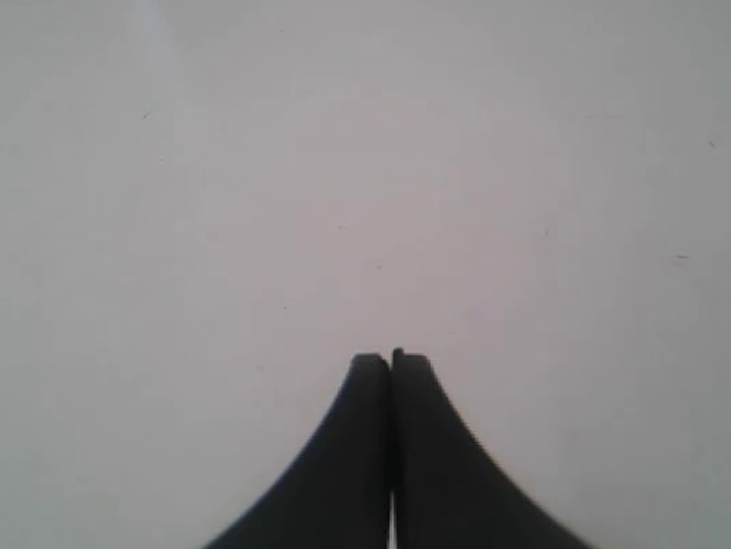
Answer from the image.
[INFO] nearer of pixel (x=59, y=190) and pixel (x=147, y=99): Pixel (x=59, y=190).
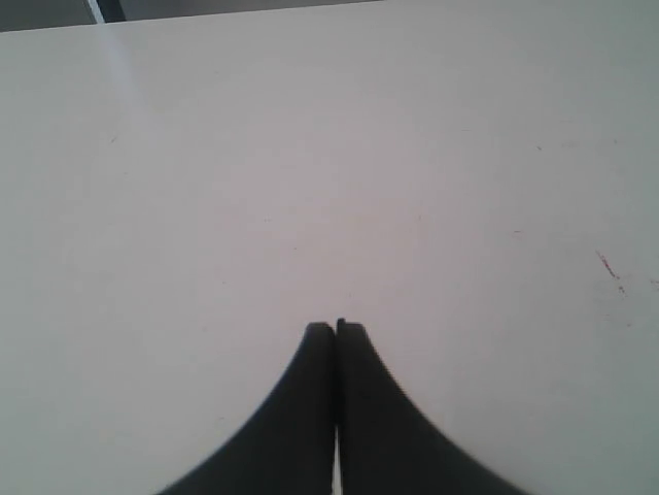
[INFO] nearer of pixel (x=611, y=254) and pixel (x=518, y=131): Pixel (x=611, y=254).
